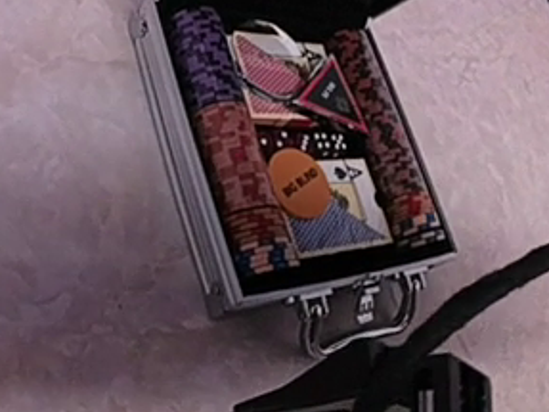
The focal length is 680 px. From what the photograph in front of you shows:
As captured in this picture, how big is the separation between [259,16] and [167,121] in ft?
0.365

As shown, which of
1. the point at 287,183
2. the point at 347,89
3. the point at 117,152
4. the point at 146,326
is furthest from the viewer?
the point at 347,89

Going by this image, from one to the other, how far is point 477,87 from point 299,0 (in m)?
0.285

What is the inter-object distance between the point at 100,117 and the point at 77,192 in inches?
2.12

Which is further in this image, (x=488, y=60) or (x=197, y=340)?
(x=488, y=60)

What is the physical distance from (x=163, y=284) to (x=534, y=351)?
1.157 feet

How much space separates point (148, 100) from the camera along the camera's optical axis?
1.380 feet

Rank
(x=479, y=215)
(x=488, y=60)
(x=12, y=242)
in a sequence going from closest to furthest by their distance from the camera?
(x=12, y=242) < (x=479, y=215) < (x=488, y=60)

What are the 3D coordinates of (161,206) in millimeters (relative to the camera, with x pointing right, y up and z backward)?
(-67, 0, -398)

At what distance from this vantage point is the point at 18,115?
1.190 ft

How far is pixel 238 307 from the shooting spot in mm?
371

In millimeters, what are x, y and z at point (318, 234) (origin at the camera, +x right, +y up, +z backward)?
(28, -18, -427)

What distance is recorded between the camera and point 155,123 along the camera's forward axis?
16.32 inches

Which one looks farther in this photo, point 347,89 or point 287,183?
point 347,89

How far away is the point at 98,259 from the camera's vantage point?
36.0 centimetres

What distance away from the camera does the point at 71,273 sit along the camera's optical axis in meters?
0.347

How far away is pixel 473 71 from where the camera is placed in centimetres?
69.7

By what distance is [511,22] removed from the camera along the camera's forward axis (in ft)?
2.692

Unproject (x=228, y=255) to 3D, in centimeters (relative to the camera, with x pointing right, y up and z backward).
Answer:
(-2.5, -2.7, -37.1)

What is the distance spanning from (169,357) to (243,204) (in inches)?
3.75

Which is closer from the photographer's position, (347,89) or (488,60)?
(347,89)

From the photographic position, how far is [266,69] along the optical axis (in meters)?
0.452

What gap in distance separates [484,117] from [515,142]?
49 millimetres
